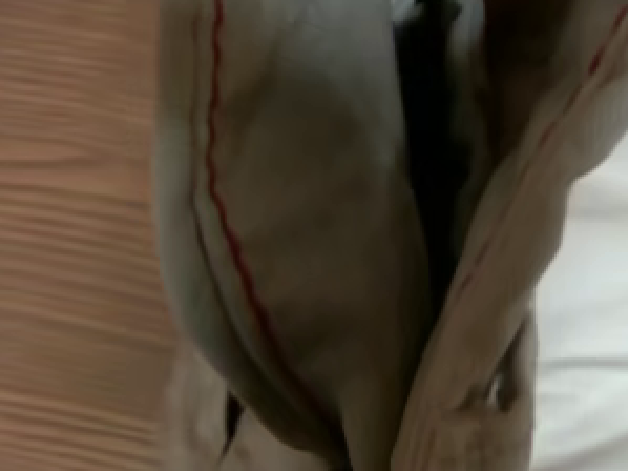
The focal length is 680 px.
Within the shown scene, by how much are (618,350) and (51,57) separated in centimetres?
30.5

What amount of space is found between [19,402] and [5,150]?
0.13 m

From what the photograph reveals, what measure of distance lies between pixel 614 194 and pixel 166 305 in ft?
0.72

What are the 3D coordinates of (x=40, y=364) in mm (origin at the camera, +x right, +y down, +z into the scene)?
(-136, 66, 360)

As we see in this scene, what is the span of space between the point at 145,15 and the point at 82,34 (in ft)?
0.11

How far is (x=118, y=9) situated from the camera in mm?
342

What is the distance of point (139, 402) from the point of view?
0.35 meters

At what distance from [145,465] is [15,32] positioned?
0.22 m

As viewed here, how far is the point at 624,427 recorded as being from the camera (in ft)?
1.00

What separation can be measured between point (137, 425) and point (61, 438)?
41 mm

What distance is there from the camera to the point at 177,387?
1.120 feet

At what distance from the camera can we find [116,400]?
1.159ft

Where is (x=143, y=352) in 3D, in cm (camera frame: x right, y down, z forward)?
(-8.3, 5.8, 34.9)

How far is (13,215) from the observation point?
35.9cm

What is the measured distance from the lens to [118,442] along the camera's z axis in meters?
0.35

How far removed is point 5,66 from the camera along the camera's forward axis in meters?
0.35

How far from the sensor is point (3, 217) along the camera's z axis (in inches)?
14.17

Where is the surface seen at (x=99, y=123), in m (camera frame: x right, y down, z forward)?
(-0.102, -0.054, 0.347)
